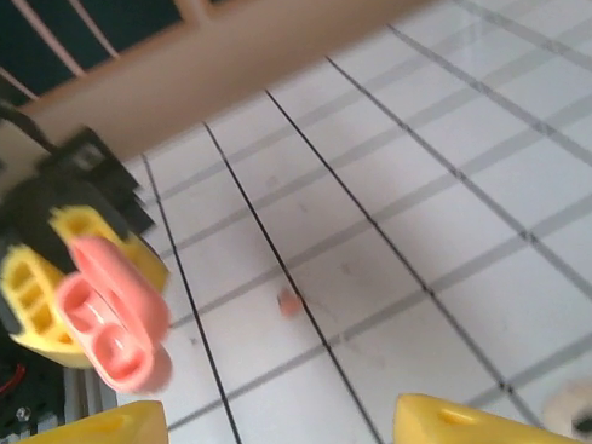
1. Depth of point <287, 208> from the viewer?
533 millimetres
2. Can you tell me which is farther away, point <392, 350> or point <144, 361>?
Point <392, 350>
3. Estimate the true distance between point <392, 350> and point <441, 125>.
278 millimetres
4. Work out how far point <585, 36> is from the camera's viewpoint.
580 millimetres
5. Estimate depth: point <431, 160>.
521 millimetres
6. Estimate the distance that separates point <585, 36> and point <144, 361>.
623 millimetres
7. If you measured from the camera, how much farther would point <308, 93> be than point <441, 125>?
114 millimetres
